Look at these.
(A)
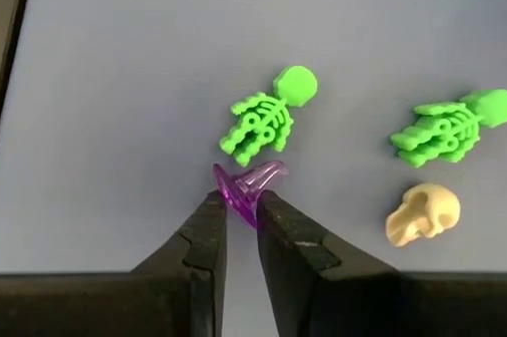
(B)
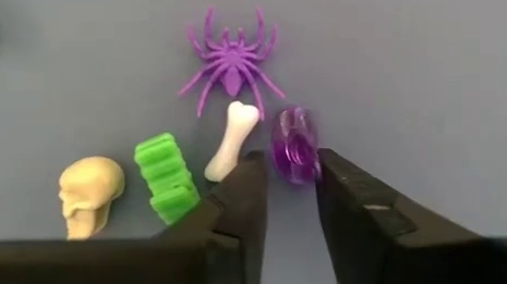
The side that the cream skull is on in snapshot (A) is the right.
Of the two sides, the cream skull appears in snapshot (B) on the left.
